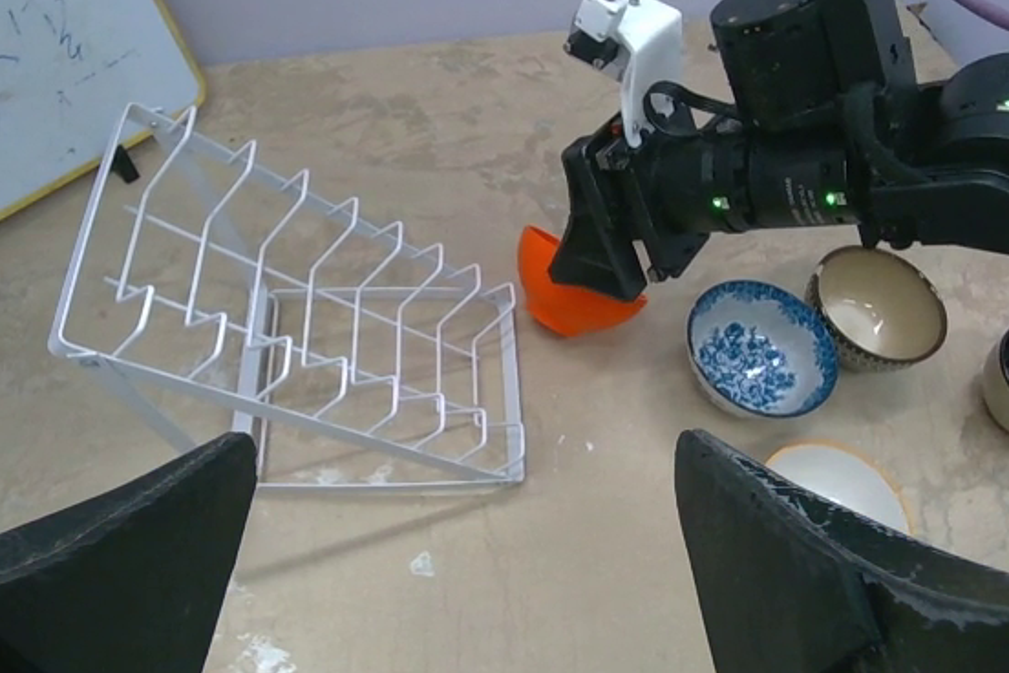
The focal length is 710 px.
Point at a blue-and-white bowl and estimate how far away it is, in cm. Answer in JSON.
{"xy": [761, 350], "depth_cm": 58.4}
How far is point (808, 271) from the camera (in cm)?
65.3
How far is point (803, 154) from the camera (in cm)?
33.3
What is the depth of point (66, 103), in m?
0.566
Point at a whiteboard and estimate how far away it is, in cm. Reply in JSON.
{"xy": [19, 48], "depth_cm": 53.2}
